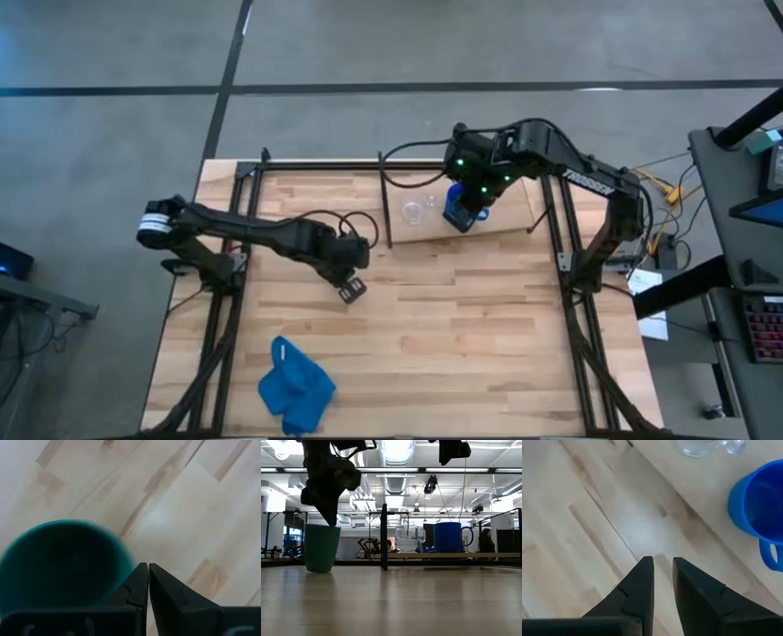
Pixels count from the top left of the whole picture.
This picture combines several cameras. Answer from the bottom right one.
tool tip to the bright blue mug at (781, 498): 26.8 cm
